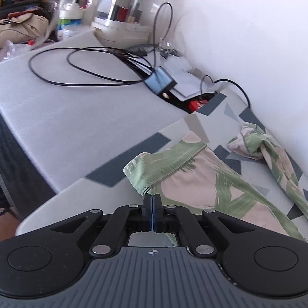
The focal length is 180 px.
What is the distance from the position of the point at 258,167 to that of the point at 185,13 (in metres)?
0.510

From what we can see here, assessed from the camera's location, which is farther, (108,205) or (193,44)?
(193,44)

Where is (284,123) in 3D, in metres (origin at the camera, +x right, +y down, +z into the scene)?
(0.396, -0.095, 0.428)

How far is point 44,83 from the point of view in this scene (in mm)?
226

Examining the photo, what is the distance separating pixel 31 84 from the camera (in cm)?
21.6

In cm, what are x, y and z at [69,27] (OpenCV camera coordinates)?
(-24.1, -36.7, 37.1)

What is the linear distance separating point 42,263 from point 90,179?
0.130 m

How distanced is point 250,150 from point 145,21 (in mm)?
525

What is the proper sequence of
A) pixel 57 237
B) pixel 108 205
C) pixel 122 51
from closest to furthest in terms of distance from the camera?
pixel 57 237 < pixel 108 205 < pixel 122 51

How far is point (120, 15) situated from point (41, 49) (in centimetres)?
26.3

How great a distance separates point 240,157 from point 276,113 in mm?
261

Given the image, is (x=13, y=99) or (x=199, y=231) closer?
(x=199, y=231)

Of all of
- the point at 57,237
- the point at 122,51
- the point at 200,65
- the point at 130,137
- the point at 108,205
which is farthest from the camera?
the point at 200,65

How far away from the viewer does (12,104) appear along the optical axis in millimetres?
183

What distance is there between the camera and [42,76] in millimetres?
235

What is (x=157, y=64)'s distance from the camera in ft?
1.399

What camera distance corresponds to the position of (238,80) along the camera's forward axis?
0.463 m

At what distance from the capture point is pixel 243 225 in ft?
0.244

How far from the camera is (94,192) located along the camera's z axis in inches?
6.48

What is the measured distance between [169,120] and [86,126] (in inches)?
5.47

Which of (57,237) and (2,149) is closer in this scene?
(57,237)

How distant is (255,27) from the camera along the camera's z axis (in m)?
0.339

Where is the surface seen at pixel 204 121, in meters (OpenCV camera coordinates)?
(0.103, -0.066, 0.347)
